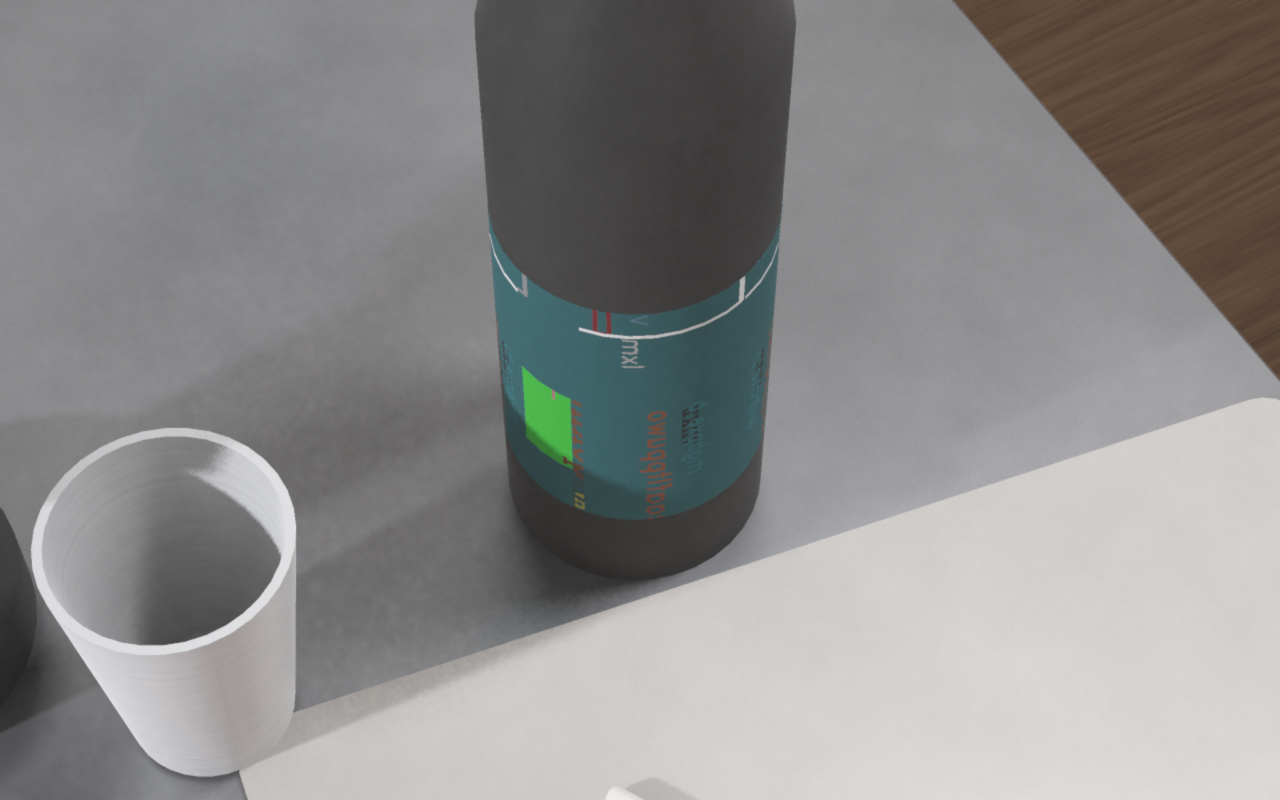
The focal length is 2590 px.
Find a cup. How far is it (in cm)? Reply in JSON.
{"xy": [173, 578], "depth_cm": 83.3}
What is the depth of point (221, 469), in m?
0.79
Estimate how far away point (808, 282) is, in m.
0.94
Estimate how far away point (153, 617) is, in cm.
84.0
